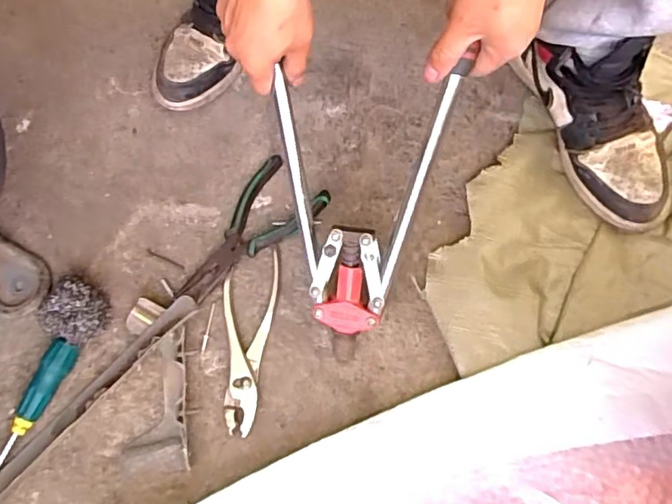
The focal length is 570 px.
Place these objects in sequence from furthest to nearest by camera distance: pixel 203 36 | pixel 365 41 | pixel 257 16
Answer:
pixel 365 41 → pixel 203 36 → pixel 257 16

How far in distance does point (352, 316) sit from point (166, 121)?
321 mm

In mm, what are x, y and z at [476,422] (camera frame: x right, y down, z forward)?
(122, 149, 544)

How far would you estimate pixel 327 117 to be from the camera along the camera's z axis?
664 mm

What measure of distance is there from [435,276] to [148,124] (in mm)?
373

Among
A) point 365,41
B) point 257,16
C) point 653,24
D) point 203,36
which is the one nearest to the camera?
point 257,16

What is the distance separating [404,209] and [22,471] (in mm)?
430

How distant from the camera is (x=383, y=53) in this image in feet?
2.263

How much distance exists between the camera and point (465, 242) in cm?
60.6

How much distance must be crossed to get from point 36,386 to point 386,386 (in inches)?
13.31

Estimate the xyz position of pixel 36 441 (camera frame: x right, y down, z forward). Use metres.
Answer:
(-0.291, 0.182, 0.543)

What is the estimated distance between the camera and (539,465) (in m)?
0.521

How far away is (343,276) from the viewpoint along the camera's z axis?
546 millimetres

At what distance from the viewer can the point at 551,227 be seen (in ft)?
2.061

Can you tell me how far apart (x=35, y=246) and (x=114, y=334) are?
138 millimetres

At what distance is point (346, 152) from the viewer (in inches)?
25.72

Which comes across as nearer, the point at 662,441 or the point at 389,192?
the point at 662,441

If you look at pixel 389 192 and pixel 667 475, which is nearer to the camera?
pixel 667 475

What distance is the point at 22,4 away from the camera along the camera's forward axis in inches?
27.88

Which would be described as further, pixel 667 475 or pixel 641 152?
pixel 641 152

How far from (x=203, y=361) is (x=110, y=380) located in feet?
0.298

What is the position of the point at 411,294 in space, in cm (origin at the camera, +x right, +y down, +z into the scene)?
(7.5, 4.1, 60.2)

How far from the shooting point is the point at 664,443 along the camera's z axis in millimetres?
532
